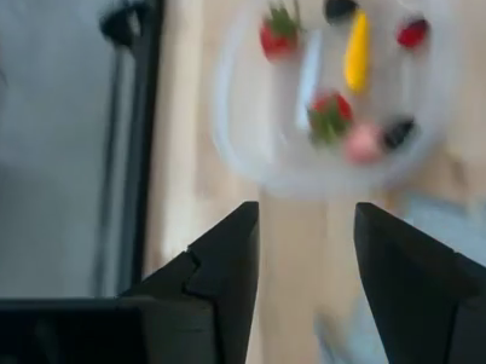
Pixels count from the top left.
1. What horizontal-and-vertical displacement aligns the gripper with the yellow-orange stick near (357, 50)? Answer in a sentence.
The in-plane displacement between the gripper axis and the yellow-orange stick near (357, 50) amounts to 0.052 m to the right and 0.026 m up.
2. tcp to the yellow-orange stick near (357, 50) along the approach axis, how far
Answer in a sentence.
Along the gripper's pointing direction, the yellow-orange stick near (357, 50) lies ahead of the fingertips by 0.201 m.
